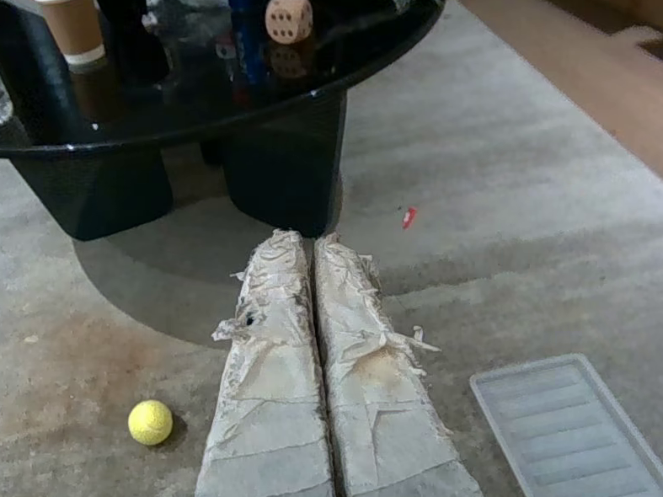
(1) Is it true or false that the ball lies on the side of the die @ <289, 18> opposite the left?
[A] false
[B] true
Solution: [A]
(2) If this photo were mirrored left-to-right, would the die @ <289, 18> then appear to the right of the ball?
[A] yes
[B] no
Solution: [B]
